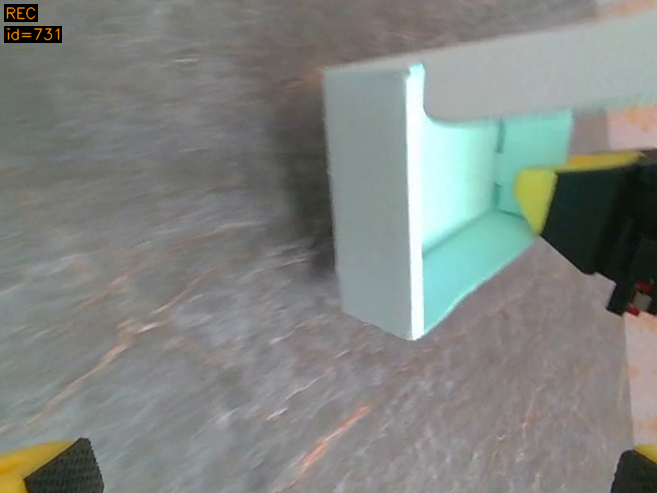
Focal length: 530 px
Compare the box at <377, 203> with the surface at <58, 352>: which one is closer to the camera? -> the surface at <58, 352>
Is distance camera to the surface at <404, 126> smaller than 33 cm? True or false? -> true
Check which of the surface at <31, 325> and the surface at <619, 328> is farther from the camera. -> the surface at <619, 328>
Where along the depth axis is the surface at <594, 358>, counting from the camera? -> 55.2 cm
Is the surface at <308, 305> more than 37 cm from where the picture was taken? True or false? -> false
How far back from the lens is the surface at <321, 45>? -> 27.5 cm
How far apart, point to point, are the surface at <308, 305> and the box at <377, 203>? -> 7.2 cm
